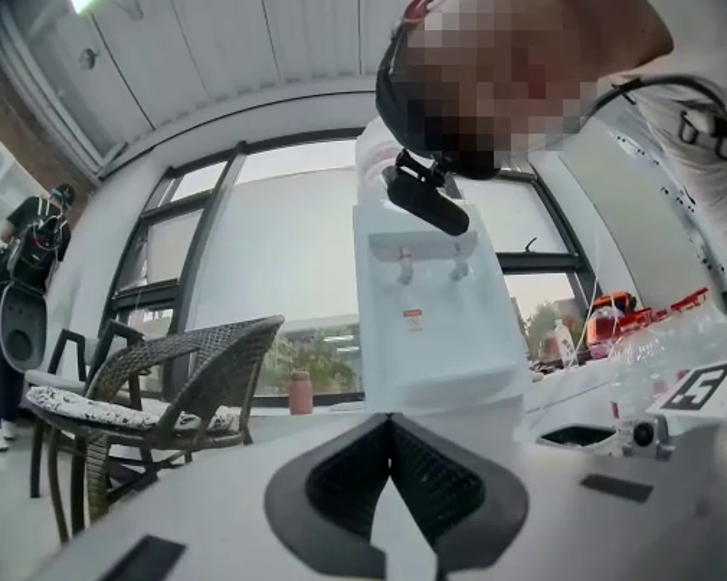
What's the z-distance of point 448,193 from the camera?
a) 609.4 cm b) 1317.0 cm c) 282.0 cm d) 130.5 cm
d
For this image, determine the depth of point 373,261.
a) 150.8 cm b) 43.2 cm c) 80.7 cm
b
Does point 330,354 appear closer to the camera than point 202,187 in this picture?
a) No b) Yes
b
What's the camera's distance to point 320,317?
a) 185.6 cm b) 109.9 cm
b
